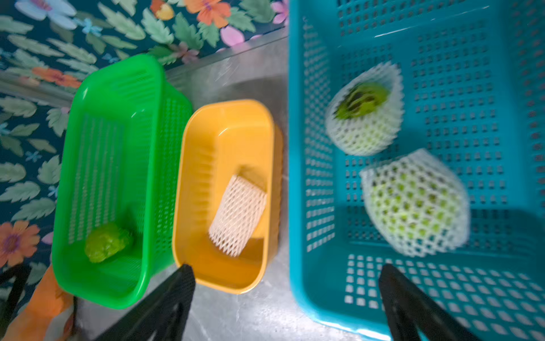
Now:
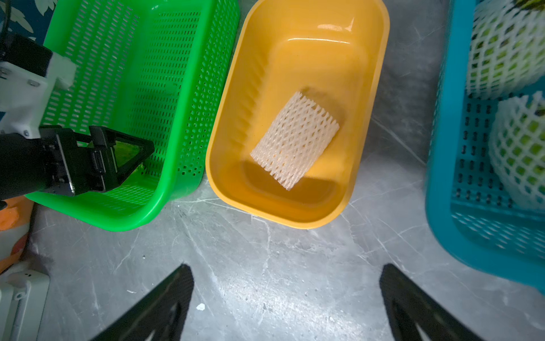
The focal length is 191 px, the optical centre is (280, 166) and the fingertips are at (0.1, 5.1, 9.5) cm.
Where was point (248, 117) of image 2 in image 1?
[206, 197]
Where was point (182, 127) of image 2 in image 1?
[151, 216]
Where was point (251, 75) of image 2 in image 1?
[199, 166]
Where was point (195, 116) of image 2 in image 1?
[164, 201]
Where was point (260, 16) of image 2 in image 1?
[194, 126]
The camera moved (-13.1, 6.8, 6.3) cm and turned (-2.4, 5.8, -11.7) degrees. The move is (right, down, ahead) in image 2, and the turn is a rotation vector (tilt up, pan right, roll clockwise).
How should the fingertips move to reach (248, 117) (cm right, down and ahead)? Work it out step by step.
Same point in image 1: (206, 197)
Lens distortion: small
With the camera's turn undone = (206, 197) rotated by (2.4, -5.8, 11.7) degrees = (179, 172)
Disparity in x = 179 − 248 = -69 px
Pixels from centre = 179 − 280 = -101 px
Depth = (focal length × move right − pixels from centre × move ahead) ÷ disparity = (191 × (-13.1) − (-101) × 6.3) ÷ (-69) = (-2502.1 − (-636.3)) ÷ (-69) = -1865.8 ÷ (-69) = 27.0 cm
Right of the camera ≈ -4.6 cm
Down from the camera ≈ -6.4 cm
Offset = (right, down, depth) − fingertips = (-4.6, -6.4, 27.0) − (0.1, 5.1, 9.5) = (-4.7, -11.5, 17.5) cm
Between the fingers? no
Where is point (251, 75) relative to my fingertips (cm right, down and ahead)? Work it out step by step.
Same point in image 1: (199, 166)
Lens distortion: small
With the camera's turn undone = (199, 166) rotated by (2.4, -5.8, 11.7) degrees = (178, 138)
Disparity in x = 178 − 251 = -73 px
Pixels from centre = 178 − 280 = -102 px
Depth = (focal length × move right − pixels from centre × move ahead) ÷ disparity = (191 × (-13.1) − (-102) × 6.3) ÷ (-73) = (-2502.1 − (-642.6)) ÷ (-73) = -1859.5 ÷ (-73) = 25.5 cm
Right of the camera ≈ -4.0 cm
Down from the camera ≈ -11.3 cm
Offset = (right, down, depth) − fingertips = (-4.0, -11.3, 25.5) − (0.1, 5.1, 9.5) = (-4.1, -16.4, 16.0) cm
Between the fingers? no
